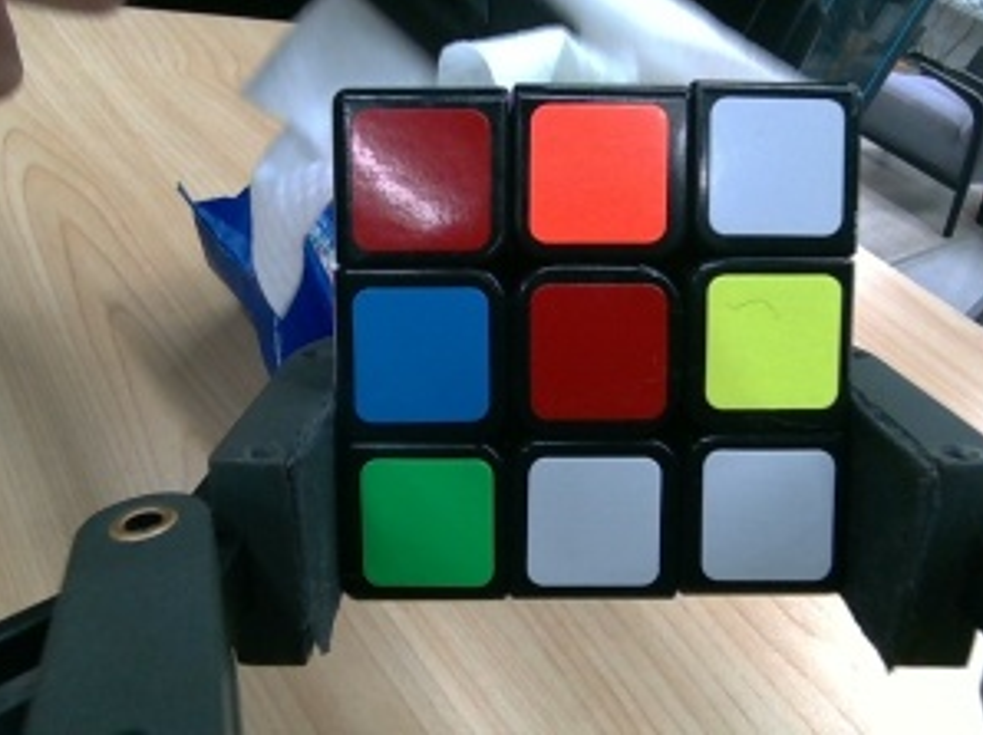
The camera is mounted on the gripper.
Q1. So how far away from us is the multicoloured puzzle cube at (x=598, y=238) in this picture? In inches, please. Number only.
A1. 3.1

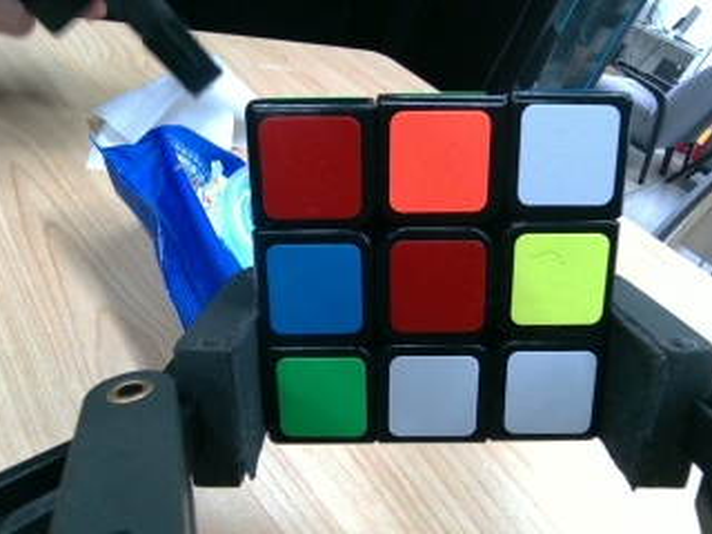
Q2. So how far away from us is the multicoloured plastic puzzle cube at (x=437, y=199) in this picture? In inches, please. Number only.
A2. 3.0

